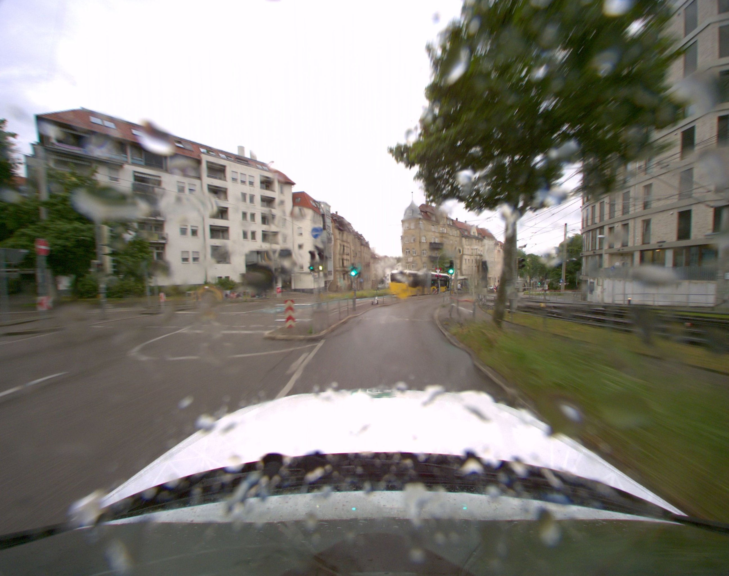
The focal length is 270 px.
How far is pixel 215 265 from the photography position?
38029mm

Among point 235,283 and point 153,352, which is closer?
point 153,352

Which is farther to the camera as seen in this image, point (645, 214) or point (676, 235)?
point (645, 214)

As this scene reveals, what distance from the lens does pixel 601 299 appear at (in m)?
6.11

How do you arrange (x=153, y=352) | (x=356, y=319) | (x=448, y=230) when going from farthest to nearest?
(x=448, y=230) → (x=356, y=319) → (x=153, y=352)

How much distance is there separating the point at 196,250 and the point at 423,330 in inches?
1505

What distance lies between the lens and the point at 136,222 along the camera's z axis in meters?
22.7

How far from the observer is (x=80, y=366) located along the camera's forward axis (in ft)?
16.5

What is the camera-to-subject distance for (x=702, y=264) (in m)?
16.8

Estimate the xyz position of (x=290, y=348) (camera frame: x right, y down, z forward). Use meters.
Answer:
(-2.33, 1.79, 8.01)

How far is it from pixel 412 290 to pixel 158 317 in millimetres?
21784

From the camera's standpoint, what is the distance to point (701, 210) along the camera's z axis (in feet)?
61.2

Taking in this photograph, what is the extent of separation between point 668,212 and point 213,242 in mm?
47751

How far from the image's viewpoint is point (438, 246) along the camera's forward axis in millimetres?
72597

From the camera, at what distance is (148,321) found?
12.1 meters

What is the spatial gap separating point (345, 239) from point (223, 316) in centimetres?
5571

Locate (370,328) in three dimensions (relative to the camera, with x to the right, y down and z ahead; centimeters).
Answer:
(4, 144, 947)

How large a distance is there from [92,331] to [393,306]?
16.1 meters

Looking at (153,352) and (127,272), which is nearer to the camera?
(153,352)

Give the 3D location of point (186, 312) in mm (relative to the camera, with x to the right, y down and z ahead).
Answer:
(-10988, 1518, 16355)

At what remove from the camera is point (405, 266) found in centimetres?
6854

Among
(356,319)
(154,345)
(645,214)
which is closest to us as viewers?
(154,345)

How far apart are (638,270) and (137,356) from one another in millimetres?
30057
